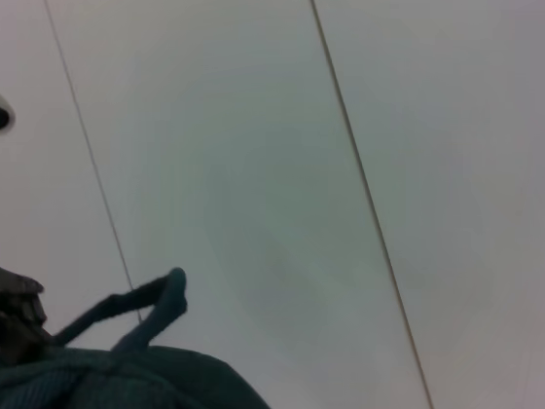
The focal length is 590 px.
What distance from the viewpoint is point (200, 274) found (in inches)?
25.84

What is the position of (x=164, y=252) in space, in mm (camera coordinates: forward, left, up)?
(685, 125, -56)

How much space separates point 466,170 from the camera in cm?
46.9

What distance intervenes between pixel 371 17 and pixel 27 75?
510mm

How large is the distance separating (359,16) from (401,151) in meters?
0.118

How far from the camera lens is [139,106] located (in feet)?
2.196

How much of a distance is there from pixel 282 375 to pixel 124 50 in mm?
398

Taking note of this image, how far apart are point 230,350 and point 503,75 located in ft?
1.301

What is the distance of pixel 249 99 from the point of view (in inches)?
22.66

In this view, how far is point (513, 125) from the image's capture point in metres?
0.445

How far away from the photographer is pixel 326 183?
21.31 inches

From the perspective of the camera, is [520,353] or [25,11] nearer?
[520,353]

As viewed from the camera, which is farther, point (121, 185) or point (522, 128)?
point (121, 185)

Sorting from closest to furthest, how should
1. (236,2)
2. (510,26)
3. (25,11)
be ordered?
(510,26) → (236,2) → (25,11)

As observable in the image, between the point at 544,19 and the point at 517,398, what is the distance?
29.3cm

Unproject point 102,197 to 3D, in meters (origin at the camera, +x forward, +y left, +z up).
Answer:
(0.739, 0.212, 0.009)

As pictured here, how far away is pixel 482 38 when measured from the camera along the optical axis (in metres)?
0.448

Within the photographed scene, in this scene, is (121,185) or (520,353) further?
(121,185)

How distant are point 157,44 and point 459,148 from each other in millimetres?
344

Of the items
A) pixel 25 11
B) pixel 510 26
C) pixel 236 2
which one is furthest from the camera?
pixel 25 11

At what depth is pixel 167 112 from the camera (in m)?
0.644

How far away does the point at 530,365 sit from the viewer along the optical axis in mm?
468

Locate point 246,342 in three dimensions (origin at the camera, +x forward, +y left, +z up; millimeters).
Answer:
(632, 28, -148)
